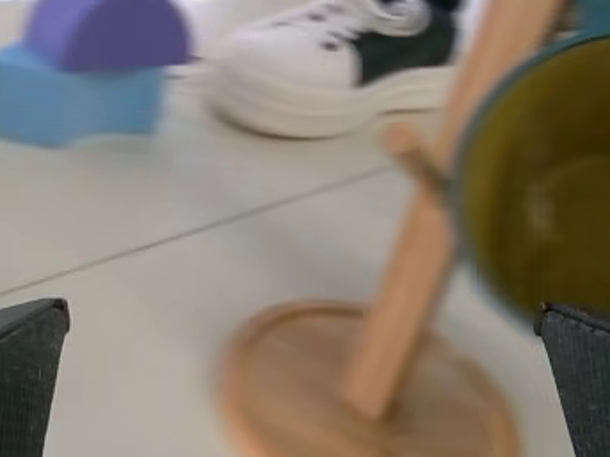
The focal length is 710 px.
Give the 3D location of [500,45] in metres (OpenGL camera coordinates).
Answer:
(0.057, 0.054, -0.215)

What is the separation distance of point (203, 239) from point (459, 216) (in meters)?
0.215

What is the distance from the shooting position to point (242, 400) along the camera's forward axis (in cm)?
27.1

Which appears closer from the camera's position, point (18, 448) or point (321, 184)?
point (18, 448)

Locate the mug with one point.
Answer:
[603, 184]

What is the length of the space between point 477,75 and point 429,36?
418 mm

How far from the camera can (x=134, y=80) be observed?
1.498 feet

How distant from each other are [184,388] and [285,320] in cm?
5.8

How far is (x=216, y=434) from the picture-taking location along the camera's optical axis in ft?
0.875

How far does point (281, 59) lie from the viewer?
1.668 ft

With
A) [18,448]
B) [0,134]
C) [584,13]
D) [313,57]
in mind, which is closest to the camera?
[18,448]

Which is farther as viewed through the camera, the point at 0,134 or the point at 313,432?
the point at 0,134

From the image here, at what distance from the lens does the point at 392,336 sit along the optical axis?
264mm

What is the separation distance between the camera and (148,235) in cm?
37.3

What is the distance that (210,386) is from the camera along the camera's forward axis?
0.947ft

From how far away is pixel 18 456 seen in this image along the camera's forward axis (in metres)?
0.079

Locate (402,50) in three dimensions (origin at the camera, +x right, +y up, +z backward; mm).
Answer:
(79, 145, -591)

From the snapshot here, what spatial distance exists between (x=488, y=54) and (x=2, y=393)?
181 millimetres
